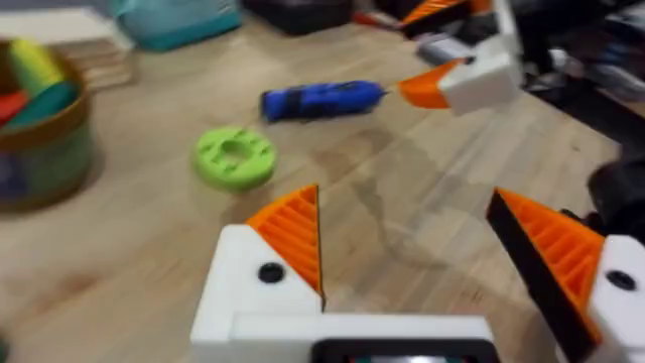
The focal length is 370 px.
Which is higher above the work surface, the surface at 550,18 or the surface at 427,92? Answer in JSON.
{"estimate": "surface at 550,18"}

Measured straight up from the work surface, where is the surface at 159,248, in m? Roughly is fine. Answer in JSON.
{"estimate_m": 0.00}

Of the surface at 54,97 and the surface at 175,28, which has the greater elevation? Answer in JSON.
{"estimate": "surface at 54,97"}

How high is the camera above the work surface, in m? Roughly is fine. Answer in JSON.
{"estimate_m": 0.30}

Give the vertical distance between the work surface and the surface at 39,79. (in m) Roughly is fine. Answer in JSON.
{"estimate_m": 0.09}

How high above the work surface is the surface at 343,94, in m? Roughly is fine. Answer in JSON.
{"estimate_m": 0.04}

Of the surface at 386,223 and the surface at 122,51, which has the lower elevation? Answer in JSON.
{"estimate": "surface at 386,223"}

